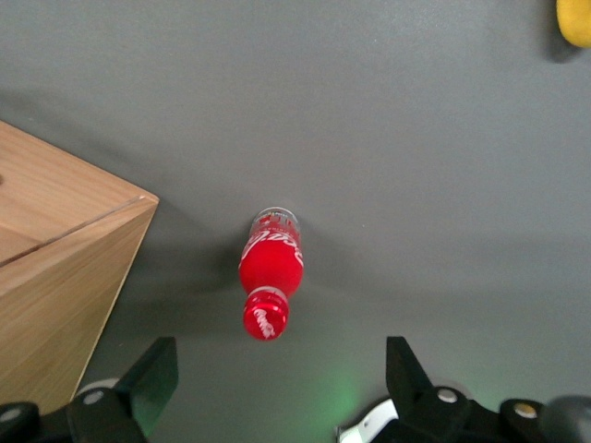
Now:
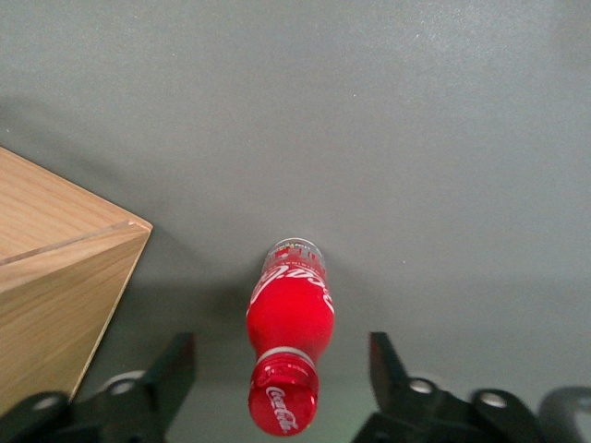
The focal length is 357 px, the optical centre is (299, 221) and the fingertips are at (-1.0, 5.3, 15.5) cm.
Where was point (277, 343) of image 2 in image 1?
[261, 284]
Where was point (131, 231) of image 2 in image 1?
[143, 204]
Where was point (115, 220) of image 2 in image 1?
[129, 195]
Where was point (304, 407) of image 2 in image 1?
[278, 322]
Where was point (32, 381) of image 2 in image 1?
[71, 327]
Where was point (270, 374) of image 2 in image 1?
[256, 303]
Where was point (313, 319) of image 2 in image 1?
[287, 270]
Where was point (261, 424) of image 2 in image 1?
[251, 332]
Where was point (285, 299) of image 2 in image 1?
[267, 256]
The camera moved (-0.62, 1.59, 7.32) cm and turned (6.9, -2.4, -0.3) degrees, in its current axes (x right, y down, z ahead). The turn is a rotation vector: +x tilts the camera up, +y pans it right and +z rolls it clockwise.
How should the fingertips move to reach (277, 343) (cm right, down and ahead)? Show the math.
In image 1: (261, 284)
Lens distortion: small
Without the rotation = (261, 284) rotated by (-6.9, 2.4, 0.3) degrees = (275, 329)
Disparity in y = 329 - 343 = -14 px
Pixels from centre = 329 - 221 = 108 px
Depth = (focal length * move down - pixels from centre * move ahead) / disparity = (357 * 1.59 - 108 * 7.32) / (-14) = (567.63 - 790.56) / (-14) = -222.93 / (-14) = 15.9 cm
Right of the camera = (x - centre x) * depth / focal length = (277 - 299) * 15.9 / 357 = -1.0 cm
Down from the camera = (y - centre y) * depth / focal length = (343 - 221) * 15.9 / 357 = 5.4 cm
From the fingertips = (right, down, depth) - fingertips = (-1.0, 5.4, 15.9) - (-1.0, 5.3, 15.5) = (0.0, 0.1, 0.4) cm
Would the fingertips close on that exact spot? yes
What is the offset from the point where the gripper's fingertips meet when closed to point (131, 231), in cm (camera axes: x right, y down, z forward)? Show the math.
In image 1: (143, 204)
Lens distortion: small
Without the rotation = (143, 204) rotated by (-6.9, 2.4, 0.3) degrees = (160, 246)
Disparity in x = 160 - 131 = 29 px
Pixels from centre = 160 - 299 = -139 px
Depth = (focal length * move right - pixels from centre * move ahead) / disparity = (357 * (-0.62) - (-139) * 7.32) / 29 = (-221.34 - (-1017.48)) / 29 = 796.14 / 29 = 27.5 cm
Right of the camera = (x - centre x) * depth / focal length = (131 - 299) * 27.5 / 357 = -12.9 cm
Down from the camera = (y - centre y) * depth / focal length = (231 - 221) * 27.5 / 357 = 0.8 cm
From the fingertips = (right, down, depth) - fingertips = (-12.9, 0.8, 27.5) - (-1.0, 5.3, 15.5) = (-11.9, -4.5, 12.0) cm
Would the fingertips close on that exact spot? no
